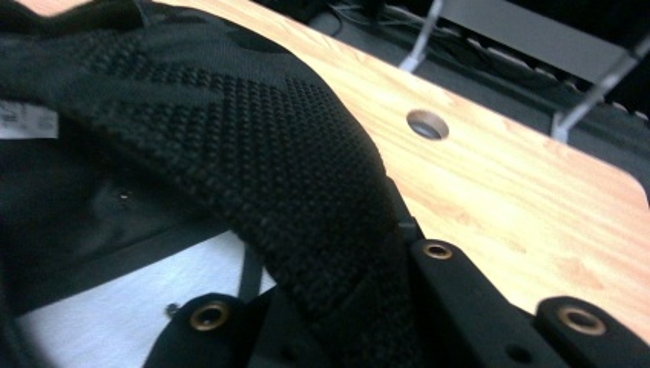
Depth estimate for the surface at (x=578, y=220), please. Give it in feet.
1.1 ft

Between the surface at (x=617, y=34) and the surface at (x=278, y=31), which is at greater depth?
the surface at (x=617, y=34)

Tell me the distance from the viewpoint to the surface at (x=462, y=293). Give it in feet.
0.2 ft

